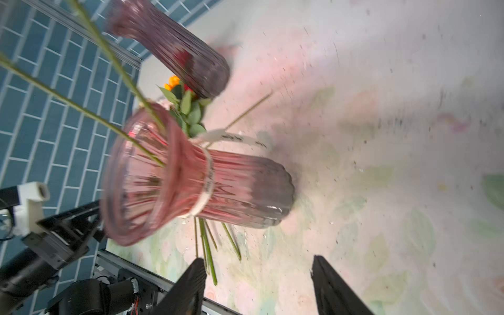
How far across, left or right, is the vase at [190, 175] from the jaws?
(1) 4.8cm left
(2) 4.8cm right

(1) 4.8cm left

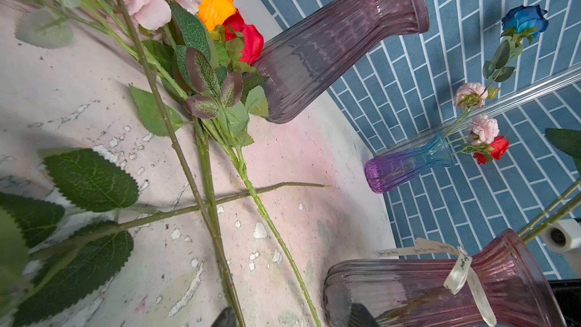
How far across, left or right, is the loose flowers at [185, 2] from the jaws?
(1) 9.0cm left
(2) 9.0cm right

(1) 9.0cm left

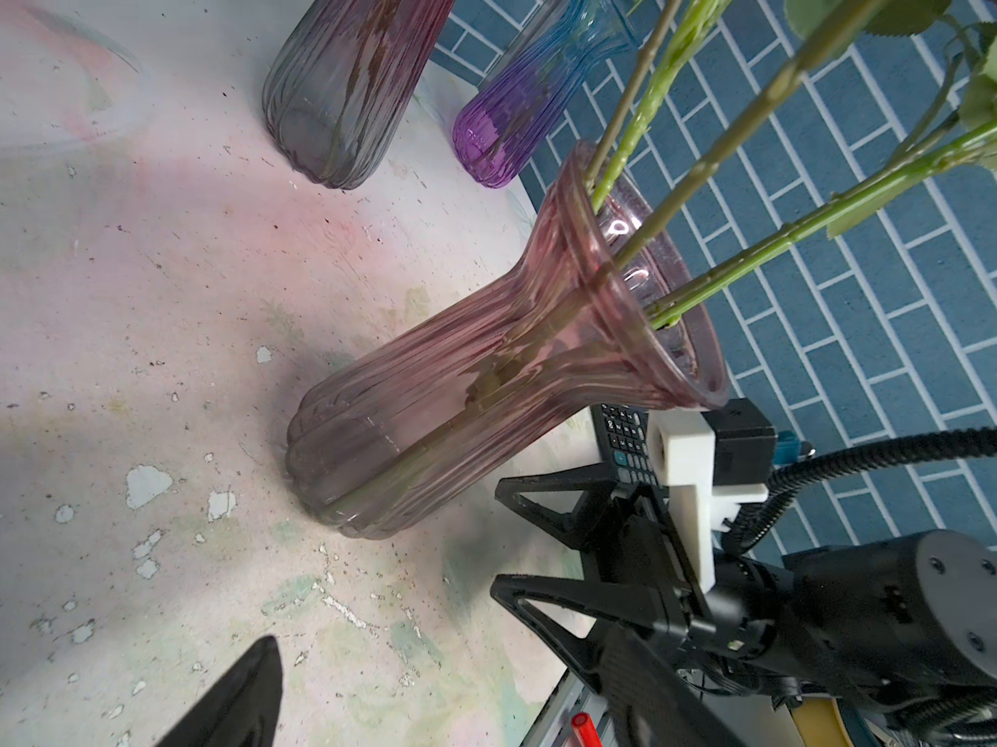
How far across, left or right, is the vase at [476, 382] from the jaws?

1.7cm right.

